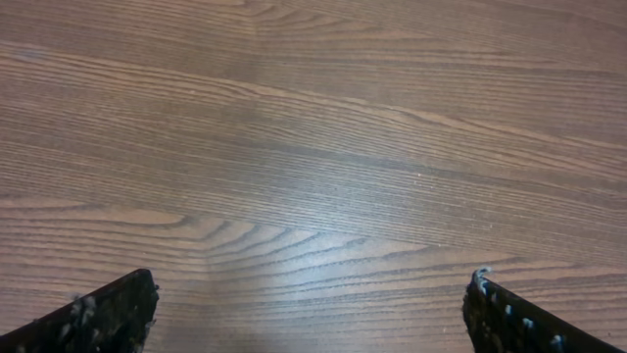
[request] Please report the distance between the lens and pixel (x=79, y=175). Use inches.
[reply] 12.1 in
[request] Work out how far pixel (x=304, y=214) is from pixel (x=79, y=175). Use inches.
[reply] 8.8 in
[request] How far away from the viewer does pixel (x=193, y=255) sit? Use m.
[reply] 0.301 m
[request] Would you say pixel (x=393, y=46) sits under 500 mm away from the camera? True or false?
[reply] true
